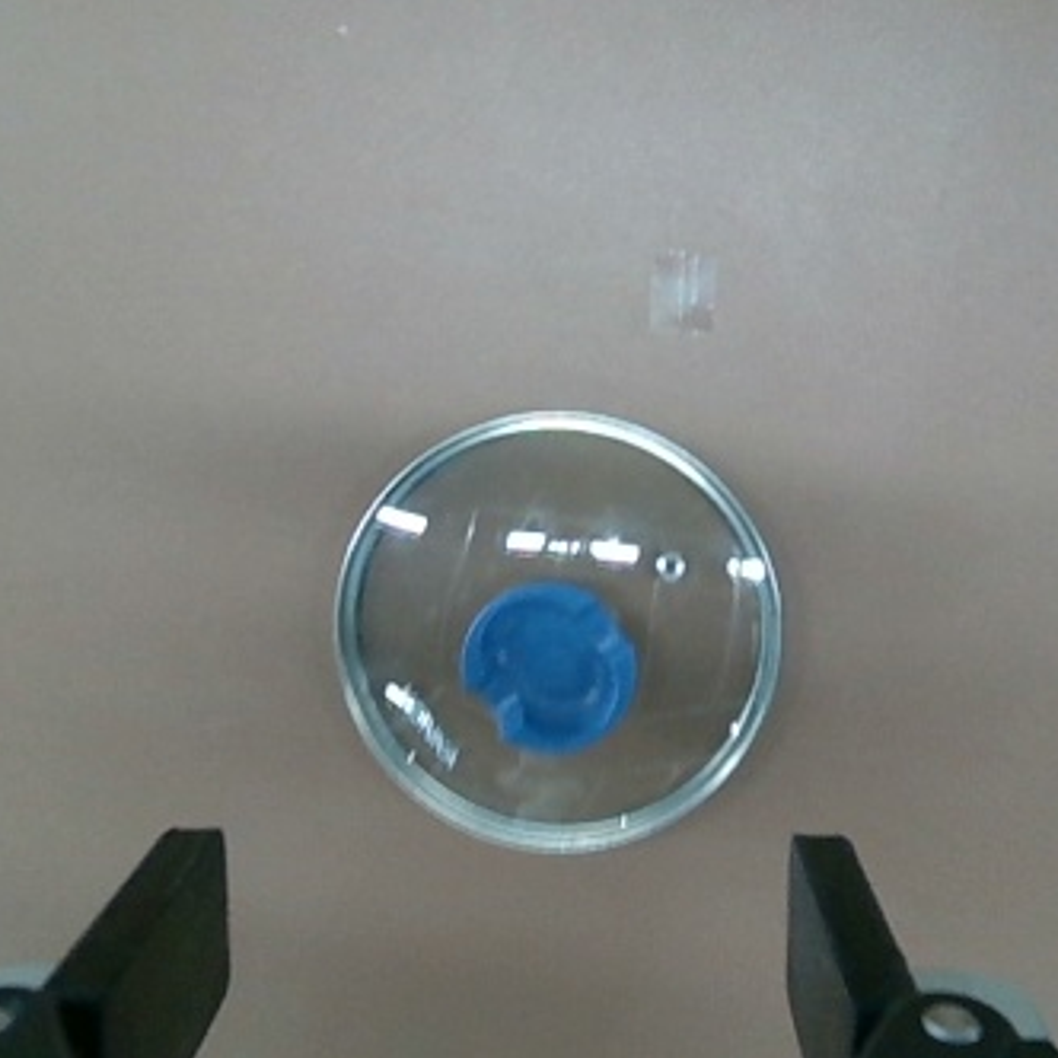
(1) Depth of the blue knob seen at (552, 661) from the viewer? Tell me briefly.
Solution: The blue knob seen at (552, 661) sits about 43.3 centimetres away.
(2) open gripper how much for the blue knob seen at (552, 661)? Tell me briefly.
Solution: My estimate is 5.4 centimetres.
